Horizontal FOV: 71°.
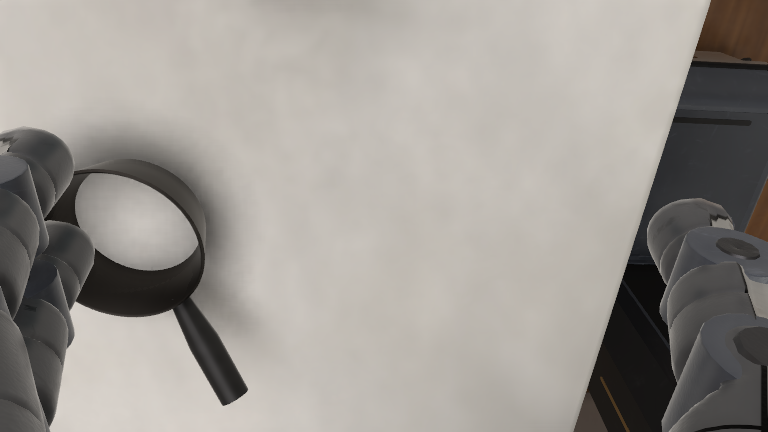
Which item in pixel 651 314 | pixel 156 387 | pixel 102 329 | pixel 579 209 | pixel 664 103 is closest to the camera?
pixel 664 103

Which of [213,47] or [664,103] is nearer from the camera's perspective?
[213,47]

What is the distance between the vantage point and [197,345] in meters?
0.401

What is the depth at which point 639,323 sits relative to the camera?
896mm

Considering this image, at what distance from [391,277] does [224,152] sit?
0.163 meters

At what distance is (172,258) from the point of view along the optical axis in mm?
429

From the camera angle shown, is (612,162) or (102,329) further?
(102,329)

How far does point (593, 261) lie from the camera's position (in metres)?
0.440

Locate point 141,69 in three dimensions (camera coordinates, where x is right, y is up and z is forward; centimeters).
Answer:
(-16.0, 9.7, 35.9)

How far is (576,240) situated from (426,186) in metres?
0.130

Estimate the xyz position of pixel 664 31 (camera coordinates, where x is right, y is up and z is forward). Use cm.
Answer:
(18.3, 12.1, 35.4)

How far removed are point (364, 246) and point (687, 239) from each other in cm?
32.9

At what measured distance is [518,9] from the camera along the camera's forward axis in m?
0.346

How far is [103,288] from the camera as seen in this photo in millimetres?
411

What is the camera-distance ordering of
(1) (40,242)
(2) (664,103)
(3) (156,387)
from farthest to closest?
(3) (156,387)
(2) (664,103)
(1) (40,242)

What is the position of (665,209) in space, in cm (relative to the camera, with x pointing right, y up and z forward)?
(6.6, 0.2, 12.8)

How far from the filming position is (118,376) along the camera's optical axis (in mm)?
487

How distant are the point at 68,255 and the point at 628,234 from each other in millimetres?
405

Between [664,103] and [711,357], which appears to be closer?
[711,357]

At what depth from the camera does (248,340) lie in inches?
18.54

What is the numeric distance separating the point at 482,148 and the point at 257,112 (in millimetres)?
161

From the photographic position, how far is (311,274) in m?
0.439

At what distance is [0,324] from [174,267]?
387mm
